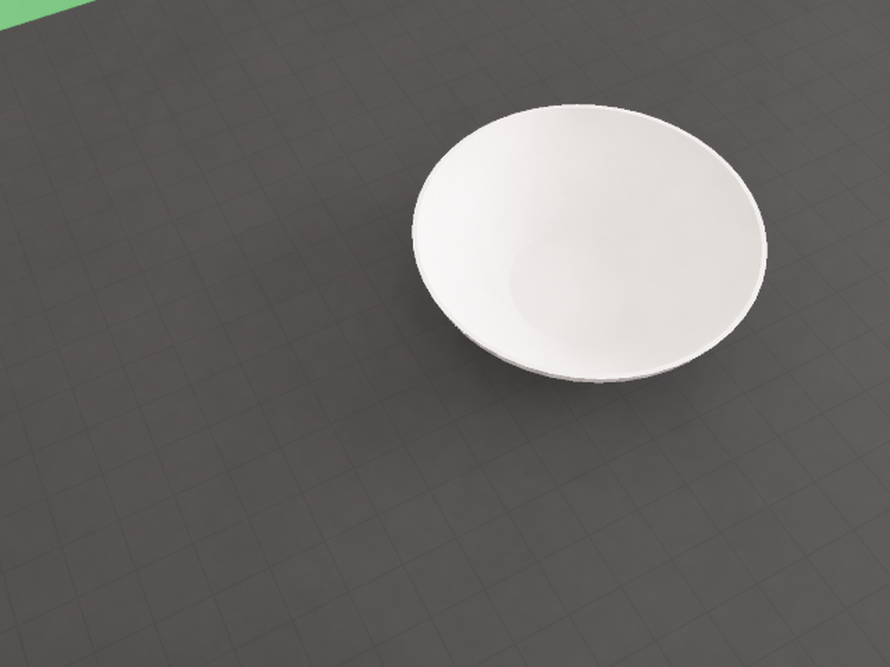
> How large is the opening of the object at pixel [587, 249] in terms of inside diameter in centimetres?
about 12.7 cm
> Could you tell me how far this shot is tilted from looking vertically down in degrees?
about 33 deg
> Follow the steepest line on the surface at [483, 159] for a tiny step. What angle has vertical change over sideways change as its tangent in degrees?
about 53 deg
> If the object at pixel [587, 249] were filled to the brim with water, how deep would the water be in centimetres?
about 3.5 cm
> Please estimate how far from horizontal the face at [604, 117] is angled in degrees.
about 69 deg
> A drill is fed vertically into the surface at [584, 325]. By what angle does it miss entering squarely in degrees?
about 0 deg
